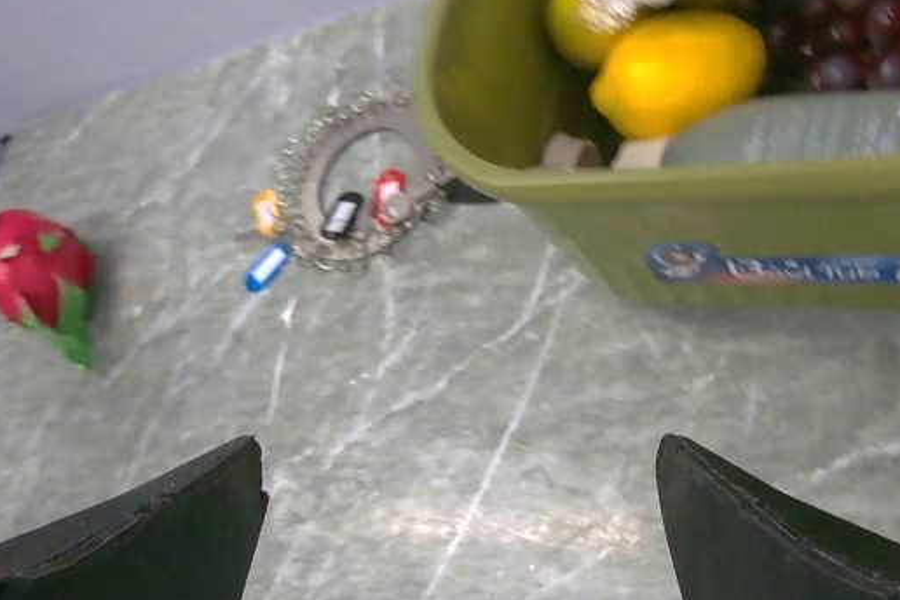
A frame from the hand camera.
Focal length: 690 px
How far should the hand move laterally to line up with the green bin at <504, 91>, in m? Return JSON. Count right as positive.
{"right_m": 0.015}

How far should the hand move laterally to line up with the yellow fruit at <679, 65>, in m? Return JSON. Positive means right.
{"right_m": 0.099}

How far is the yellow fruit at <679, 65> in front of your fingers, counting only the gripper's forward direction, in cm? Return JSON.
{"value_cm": 24.3}

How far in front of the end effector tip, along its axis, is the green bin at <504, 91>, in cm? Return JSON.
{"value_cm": 24.0}

